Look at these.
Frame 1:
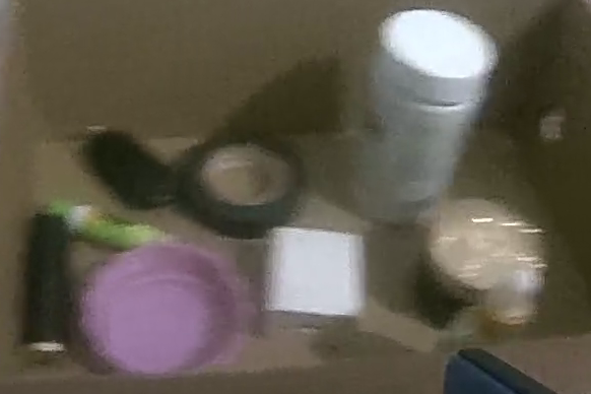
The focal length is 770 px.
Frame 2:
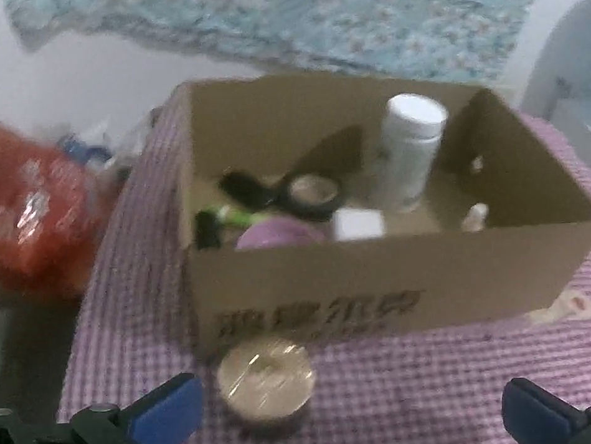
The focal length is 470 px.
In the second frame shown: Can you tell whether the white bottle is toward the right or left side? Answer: right
